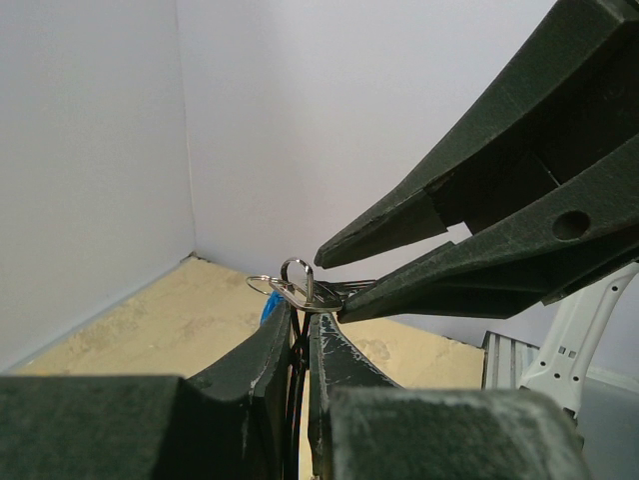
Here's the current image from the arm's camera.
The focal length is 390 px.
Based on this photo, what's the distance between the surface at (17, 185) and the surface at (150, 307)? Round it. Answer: approx. 0.32 meters
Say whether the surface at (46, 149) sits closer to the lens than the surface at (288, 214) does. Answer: yes
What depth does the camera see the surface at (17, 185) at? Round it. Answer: approx. 0.59 meters
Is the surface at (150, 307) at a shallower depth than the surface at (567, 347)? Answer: no
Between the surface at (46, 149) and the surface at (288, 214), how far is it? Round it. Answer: approx. 0.45 meters
